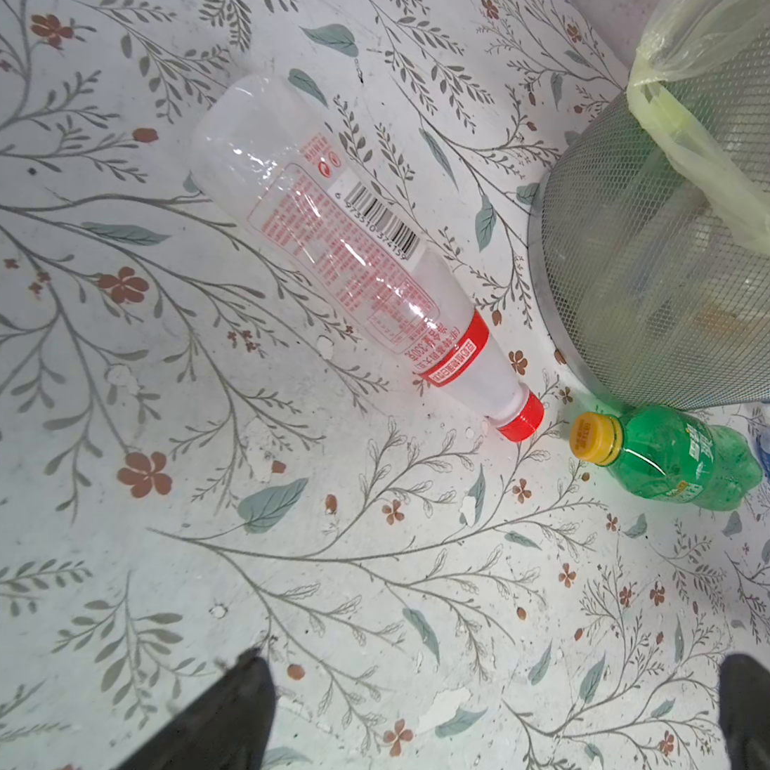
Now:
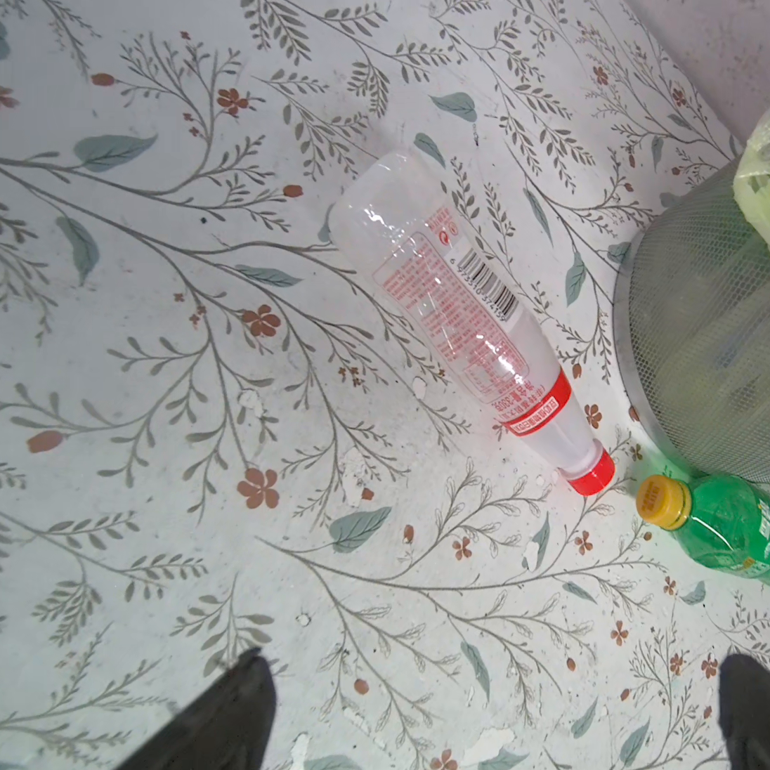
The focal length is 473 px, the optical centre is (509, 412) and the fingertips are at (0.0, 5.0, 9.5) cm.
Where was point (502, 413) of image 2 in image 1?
[417, 363]
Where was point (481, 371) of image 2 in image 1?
[387, 317]
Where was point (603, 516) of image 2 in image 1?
[539, 462]
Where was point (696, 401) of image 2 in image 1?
[617, 332]
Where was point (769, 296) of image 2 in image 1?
[674, 210]
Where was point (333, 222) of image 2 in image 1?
[193, 161]
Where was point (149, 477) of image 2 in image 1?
[0, 476]
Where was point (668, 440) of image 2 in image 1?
[596, 379]
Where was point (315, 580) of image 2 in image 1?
[227, 567]
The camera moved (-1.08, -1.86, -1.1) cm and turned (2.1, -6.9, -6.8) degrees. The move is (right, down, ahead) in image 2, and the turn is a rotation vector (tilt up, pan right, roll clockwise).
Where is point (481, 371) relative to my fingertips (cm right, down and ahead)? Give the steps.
Same point in image 1: (387, 317)
Lens distortion: small
With the camera's turn undone = (387, 317) rotated by (-2.1, 6.9, 6.8) degrees = (457, 327)
Shift in y = 327 - 371 = -44 px
Pixels from centre = 327 - 412 = -85 px
Depth = (focal length · move down - pixels from centre · move ahead) / shift = (473 · (-1.86) - (-85) · (-1.1)) / (-44) = (-879.78 - 93.5) / (-44) = -973.28 / (-44) = 22.1 cm
Right of the camera = (x - centre x) · depth / focal length = (481 - 509) · 22.1 / 473 = -1.3 cm
Down from the camera = (y - centre y) · depth / focal length = (371 - 412) · 22.1 / 473 = -1.9 cm
Offset = (right, down, depth) - fingertips = (-1.3, -1.9, 22.1) - (0.0, 5.0, 9.5) = (-1.3, -6.9, 12.6) cm
Between the fingers? no
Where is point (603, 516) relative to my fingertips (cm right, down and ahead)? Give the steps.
Same point in image 1: (539, 462)
Lens distortion: small, but non-square pixels can throw off triangulation
Depth ≈ 31.3 cm
Right of the camera ≈ 6.3 cm
Down from the camera ≈ 6.5 cm
Offset = (right, down, depth) - fingertips = (6.3, 6.5, 31.3) - (0.0, 5.0, 9.5) = (6.3, 1.5, 21.8) cm
Between the fingers? no
